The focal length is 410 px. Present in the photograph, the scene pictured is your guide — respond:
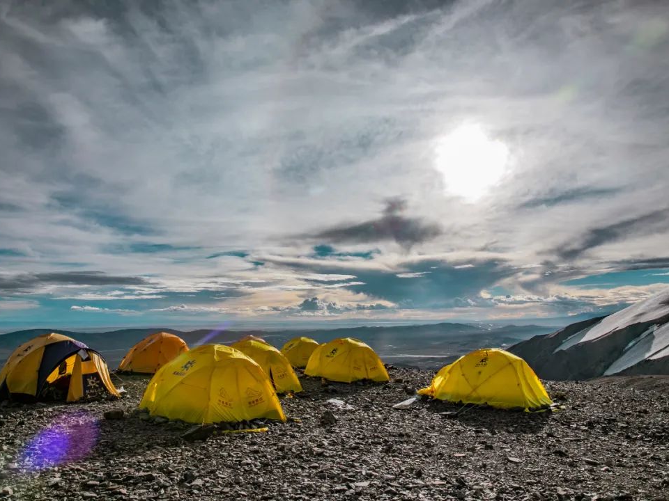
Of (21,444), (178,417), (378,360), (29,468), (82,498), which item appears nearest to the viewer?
(82,498)

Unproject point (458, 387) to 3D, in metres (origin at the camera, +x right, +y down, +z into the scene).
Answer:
(6.65, 7.40, 21.46)

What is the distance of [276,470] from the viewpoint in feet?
37.1

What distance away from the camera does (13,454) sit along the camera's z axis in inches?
480

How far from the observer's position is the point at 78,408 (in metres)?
18.6

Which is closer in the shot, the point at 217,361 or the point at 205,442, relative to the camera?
the point at 205,442

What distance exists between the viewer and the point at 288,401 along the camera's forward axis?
21.1 m

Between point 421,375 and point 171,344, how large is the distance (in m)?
20.6

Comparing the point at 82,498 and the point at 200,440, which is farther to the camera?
the point at 200,440

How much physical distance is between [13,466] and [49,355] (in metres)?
11.1

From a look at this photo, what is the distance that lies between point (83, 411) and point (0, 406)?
4.32m

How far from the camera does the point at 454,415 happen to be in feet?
63.8

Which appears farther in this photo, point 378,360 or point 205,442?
point 378,360

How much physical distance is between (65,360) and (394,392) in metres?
18.0

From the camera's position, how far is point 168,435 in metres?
14.2

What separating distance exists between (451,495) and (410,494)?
106 cm

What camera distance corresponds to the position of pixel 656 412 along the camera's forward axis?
19.8 m

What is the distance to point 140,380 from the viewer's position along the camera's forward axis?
28.9 metres

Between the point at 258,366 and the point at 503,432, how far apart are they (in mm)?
10566

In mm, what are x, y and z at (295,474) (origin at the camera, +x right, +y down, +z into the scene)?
(-1045, 6141, 11082)

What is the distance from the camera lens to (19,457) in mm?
11883

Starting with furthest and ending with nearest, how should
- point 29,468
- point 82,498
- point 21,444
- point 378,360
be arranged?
point 378,360 → point 21,444 → point 29,468 → point 82,498

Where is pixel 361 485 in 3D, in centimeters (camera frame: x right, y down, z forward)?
(70, 608, 1041)
